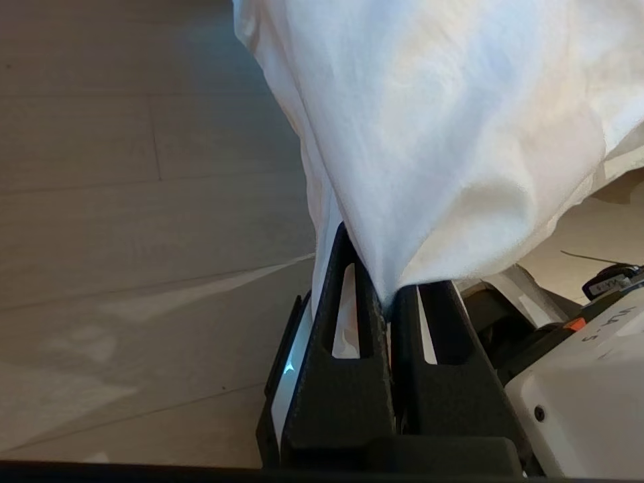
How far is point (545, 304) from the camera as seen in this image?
0.634 metres

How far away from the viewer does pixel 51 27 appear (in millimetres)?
889

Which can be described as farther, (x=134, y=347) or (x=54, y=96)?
(x=54, y=96)

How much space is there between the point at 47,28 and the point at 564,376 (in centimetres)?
106.1

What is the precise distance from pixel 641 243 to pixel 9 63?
4.998 feet

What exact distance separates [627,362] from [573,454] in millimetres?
74

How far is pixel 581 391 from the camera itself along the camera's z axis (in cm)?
26.9

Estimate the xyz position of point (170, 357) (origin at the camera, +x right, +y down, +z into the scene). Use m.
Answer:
(-0.243, 0.186, 0.709)

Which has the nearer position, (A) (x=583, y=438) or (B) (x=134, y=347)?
(A) (x=583, y=438)

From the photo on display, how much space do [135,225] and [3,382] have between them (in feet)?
0.977

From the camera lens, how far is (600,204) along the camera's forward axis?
113.1 cm

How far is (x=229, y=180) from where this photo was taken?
0.853 metres

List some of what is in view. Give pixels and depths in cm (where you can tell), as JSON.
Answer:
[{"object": "pale wood floor", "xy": [79, 202], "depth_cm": 76.4}, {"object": "duvet", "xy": [461, 134]}]

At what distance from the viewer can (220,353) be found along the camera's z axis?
2.392ft

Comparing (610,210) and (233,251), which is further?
(610,210)

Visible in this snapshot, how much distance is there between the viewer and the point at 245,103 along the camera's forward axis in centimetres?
93.7

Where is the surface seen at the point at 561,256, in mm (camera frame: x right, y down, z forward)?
(590, 36, 1034)

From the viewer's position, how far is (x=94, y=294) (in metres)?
0.715
